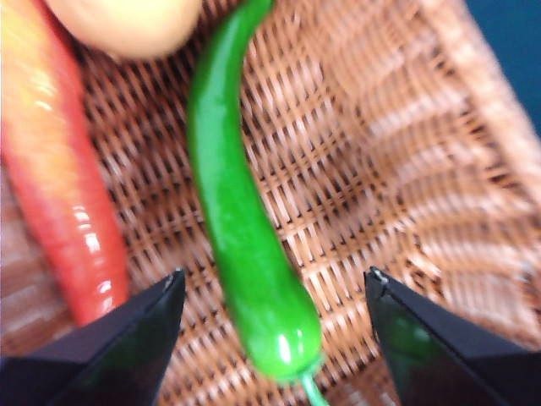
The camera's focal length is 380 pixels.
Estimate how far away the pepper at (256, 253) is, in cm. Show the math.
Actual size ≈ 14.9 cm
Edges: (223, 23), (275, 380)
Size in pixels = sqrt((275 - 223)^2 + (380 - 23)^2) = 361 px
Distance from the camera = focal length * actual size / size in pixels = 380 * 14.9 / 361 = 15.7 cm
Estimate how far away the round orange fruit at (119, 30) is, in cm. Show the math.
Actual size ≈ 4.7 cm
Edges: (68, 30), (193, 30)
Size in pixels = 193 - 68 = 125 px
Distance from the camera = focal length * actual size / size in pixels = 380 * 4.7 / 125 = 14.3 cm
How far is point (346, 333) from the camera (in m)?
0.18
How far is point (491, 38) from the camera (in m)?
0.20
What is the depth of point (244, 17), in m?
0.17
